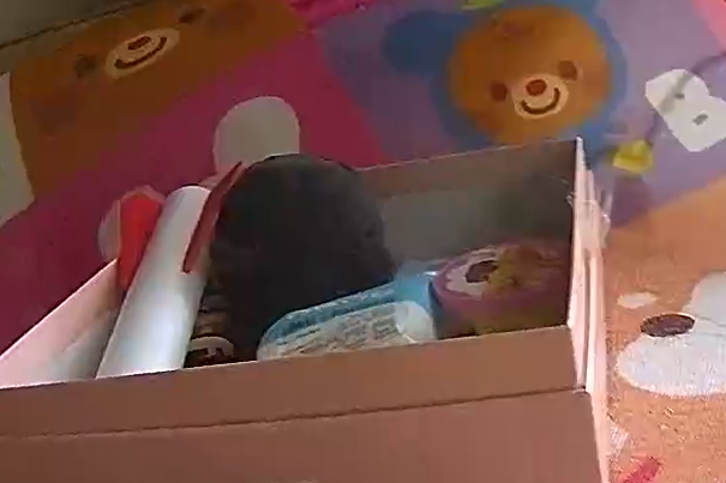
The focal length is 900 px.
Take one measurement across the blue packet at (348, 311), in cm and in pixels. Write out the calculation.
Actual span ≈ 5.8 cm
Edges: (277, 320), (433, 302)
Span in the image = sqrt((433 - 277)^2 + (320 - 302)^2) = 157 px
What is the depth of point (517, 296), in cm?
30.3
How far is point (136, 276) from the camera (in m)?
0.340
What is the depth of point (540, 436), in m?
0.229
